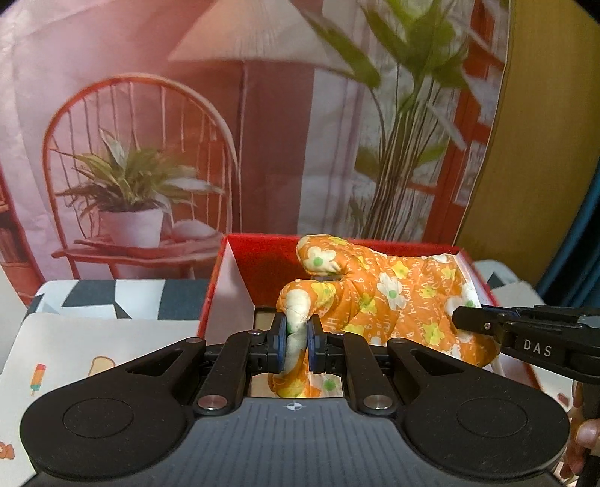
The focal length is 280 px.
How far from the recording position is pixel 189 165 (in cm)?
43.6

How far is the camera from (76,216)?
0.436 m

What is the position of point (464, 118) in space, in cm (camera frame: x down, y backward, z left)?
(-24.7, -44.3, -32.4)

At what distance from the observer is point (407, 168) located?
49.6cm

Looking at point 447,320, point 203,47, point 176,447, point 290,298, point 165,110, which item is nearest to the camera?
point 176,447

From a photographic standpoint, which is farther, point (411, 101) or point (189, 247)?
point (189, 247)

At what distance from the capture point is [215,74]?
1.161ft

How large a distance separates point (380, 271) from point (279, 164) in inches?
12.35

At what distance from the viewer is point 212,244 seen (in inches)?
21.39

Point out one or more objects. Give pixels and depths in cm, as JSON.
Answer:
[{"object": "cloth", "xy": [112, 296], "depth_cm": 37.3}, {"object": "orange oven mitt", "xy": [390, 296], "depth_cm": 20.6}, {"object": "open red box", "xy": [270, 262], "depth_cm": 33.3}]

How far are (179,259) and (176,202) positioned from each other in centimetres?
13.1

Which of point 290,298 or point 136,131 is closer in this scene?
point 290,298

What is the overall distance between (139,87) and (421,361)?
0.479 metres

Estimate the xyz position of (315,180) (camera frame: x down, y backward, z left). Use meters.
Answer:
(-0.113, -0.496, -0.028)

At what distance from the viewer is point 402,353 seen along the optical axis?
3.31 inches

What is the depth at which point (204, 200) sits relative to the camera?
19.00 inches

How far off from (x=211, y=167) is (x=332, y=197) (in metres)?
0.227

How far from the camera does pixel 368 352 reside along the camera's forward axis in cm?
8.7
